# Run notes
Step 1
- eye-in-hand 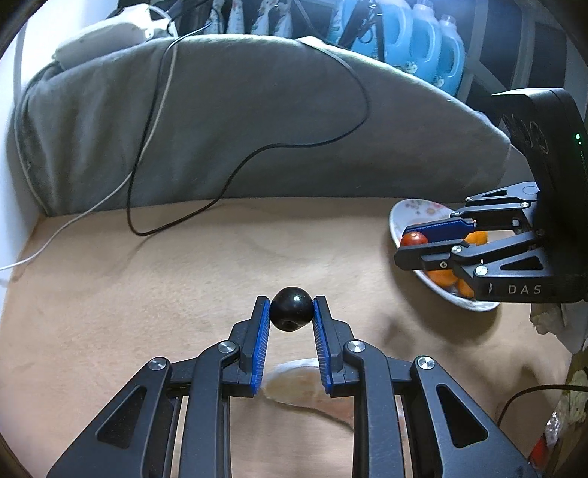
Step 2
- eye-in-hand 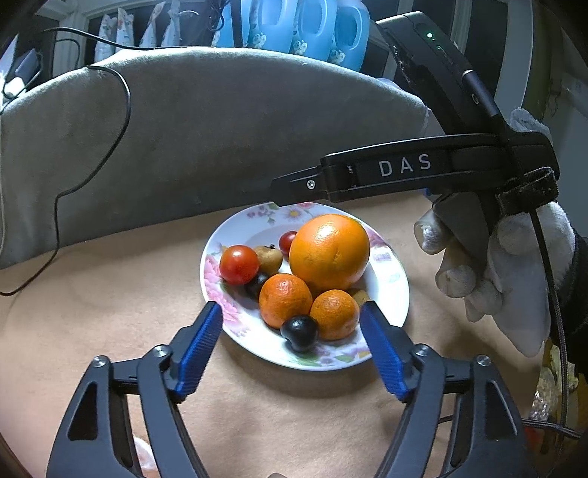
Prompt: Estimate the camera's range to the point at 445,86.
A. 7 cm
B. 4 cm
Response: A

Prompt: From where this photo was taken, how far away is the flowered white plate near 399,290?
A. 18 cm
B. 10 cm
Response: A

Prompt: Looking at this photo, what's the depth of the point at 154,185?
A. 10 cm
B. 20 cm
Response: B

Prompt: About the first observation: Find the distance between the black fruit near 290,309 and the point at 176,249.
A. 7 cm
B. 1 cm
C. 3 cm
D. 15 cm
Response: D

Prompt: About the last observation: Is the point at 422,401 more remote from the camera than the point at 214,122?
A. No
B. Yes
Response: A

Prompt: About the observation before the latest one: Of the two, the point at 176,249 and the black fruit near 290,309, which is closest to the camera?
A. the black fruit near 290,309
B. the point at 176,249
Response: A

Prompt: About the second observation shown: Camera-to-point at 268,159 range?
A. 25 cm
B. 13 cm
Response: A

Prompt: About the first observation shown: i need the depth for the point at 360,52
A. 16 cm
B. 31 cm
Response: B

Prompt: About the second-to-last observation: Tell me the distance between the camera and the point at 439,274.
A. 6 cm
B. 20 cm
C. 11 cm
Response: B

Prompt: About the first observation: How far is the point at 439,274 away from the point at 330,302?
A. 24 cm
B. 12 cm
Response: B

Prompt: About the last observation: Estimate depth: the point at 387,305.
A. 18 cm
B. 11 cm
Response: A

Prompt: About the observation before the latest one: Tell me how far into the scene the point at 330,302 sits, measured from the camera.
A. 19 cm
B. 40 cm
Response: A

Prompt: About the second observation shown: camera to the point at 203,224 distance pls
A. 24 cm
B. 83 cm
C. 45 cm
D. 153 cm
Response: A

